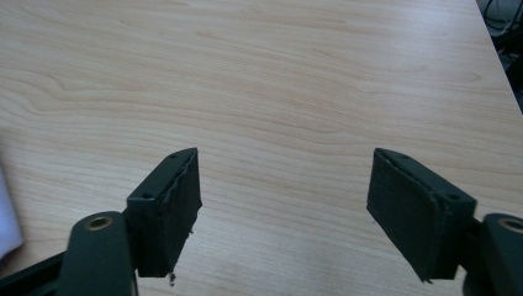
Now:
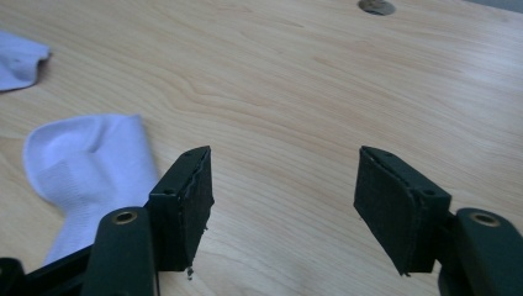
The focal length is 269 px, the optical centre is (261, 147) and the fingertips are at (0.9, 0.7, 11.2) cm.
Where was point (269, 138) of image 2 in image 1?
[144, 121]
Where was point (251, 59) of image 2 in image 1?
[129, 46]
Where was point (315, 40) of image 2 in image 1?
[199, 15]
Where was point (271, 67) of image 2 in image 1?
[151, 49]
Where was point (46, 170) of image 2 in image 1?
out of view
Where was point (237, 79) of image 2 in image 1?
[112, 68]
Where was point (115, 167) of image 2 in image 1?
out of view
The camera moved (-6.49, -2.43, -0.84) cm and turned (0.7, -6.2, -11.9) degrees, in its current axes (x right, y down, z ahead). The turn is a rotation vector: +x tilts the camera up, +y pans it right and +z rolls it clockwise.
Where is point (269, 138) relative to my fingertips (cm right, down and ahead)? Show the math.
Same point in image 1: (144, 121)
Lens distortion: small
Without the rotation = (144, 121) rotated by (-0.7, 6.2, 11.9) degrees = (184, 106)
Parallax in x = 184 - 269 = -85 px
Pixels from centre = 184 - 261 = -77 px
Depth = (focal length × move right - pixels from centre × move ahead) / parallax = (269 × (-6.49) - (-77) × (-0.84)) / (-85) = (-1745.81 - 64.68) / (-85) = -1810.49 / (-85) = 21.3 cm
Right of the camera = (x - centre x) × depth / focal length = (269 - 261) × 21.3 / 269 = 0.6 cm
Down from the camera = (y - centre y) × depth / focal length = (138 - 147) × 21.3 / 269 = -0.7 cm
Offset = (right, down, depth) - fingertips = (0.6, -0.7, 21.3) - (0.9, 0.7, 11.2) = (-0.3, -1.4, 10.1) cm
Between the fingers? no
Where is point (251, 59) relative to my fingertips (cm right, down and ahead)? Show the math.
Same point in image 1: (129, 46)
Lens distortion: small
Without the rotation = (129, 46) rotated by (-0.7, 6.2, 11.9) degrees = (186, 33)
Parallax in x = 186 - 251 = -65 px
Pixels from centre = 186 - 261 = -75 px
Depth = (focal length × move right - pixels from centre × move ahead) / parallax = (269 × (-6.49) - (-75) × (-0.84)) / (-65) = (-1745.81 - 63) / (-65) = -1808.81 / (-65) = 27.8 cm
Right of the camera = (x - centre x) × depth / focal length = (251 - 261) × 27.8 / 269 = -1.0 cm
Down from the camera = (y - centre y) × depth / focal length = (59 - 147) × 27.8 / 269 = -9.1 cm
Offset = (right, down, depth) - fingertips = (-1.0, -9.1, 27.8) - (0.9, 0.7, 11.2) = (-1.9, -9.8, 16.6) cm
Between the fingers? no
